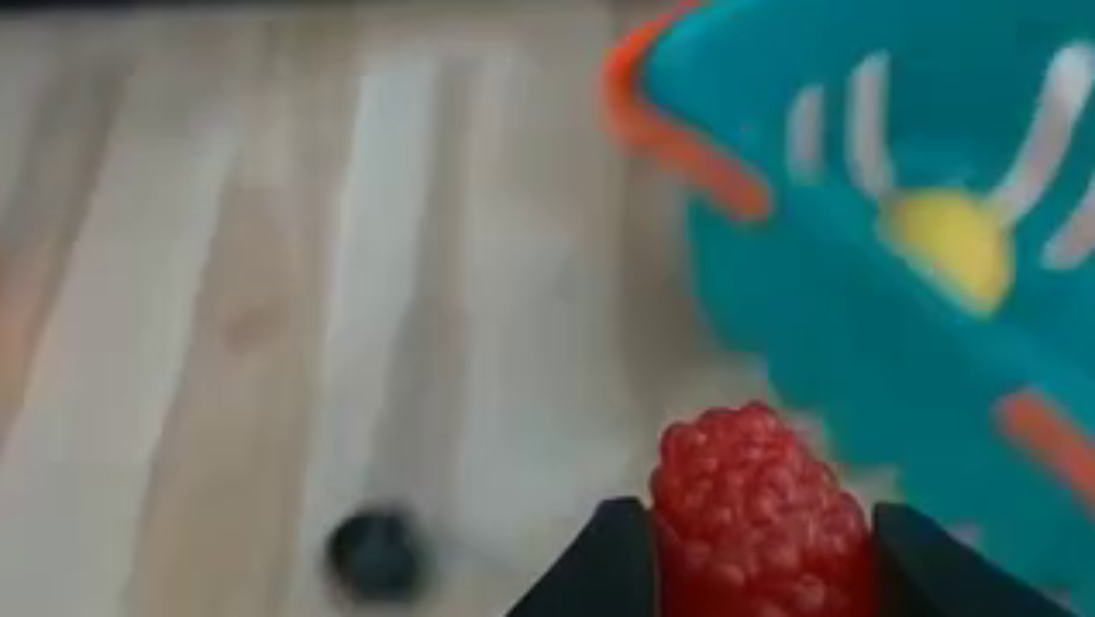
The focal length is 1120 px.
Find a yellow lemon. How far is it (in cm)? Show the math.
Location: (941, 229)
Endpoints: (902, 194), (1009, 286)
Apparent size = sqrt((1009 - 902)^2 + (286 - 194)^2) = 141 px
Physical size: about 4.1 cm
Depth = focal length * physical size / apparent size = 1120 * 4.1 / 141 = 32.6 cm
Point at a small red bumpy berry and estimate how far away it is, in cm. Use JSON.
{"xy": [766, 556], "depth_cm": 9.9}
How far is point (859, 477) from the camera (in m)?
0.311
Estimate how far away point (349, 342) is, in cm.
34.6
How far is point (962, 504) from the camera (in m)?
0.273
